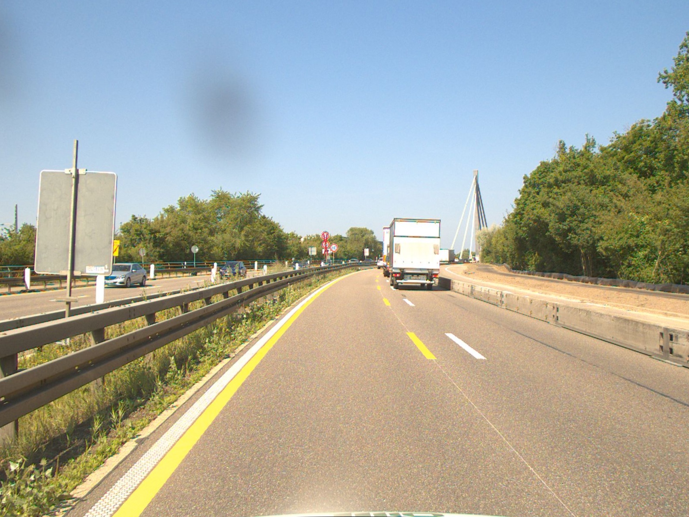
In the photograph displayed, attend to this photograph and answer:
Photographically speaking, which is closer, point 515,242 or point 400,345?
point 400,345

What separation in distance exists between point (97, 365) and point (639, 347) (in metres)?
9.18

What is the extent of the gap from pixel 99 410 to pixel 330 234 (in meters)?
60.0

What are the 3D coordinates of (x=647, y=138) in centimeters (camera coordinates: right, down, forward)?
(2486, -940, 5663)

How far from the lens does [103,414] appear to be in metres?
6.07

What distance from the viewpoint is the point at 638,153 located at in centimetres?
5667

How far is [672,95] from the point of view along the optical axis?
152 feet

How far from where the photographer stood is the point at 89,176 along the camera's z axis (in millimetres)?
11343

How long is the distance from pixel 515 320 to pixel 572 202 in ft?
102

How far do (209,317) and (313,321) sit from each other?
507 cm

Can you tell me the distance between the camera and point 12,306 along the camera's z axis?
27396 mm

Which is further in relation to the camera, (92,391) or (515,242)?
(515,242)

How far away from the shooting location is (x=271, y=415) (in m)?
6.78

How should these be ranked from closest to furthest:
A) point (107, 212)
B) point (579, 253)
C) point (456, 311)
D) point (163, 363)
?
1. point (163, 363)
2. point (107, 212)
3. point (456, 311)
4. point (579, 253)

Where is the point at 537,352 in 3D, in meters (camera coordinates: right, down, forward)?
(3.19, 1.48, 11.47)

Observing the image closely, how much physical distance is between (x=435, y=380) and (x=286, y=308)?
11735 millimetres

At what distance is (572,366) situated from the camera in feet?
32.8

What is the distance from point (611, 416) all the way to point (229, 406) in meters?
3.82

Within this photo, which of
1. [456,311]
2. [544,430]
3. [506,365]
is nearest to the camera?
[544,430]

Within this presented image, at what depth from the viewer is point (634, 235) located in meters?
39.7

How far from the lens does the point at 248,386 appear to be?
8158 millimetres

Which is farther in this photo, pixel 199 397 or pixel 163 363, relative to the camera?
pixel 163 363

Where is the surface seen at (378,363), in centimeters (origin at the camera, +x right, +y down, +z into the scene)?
(49, 144, 1002)
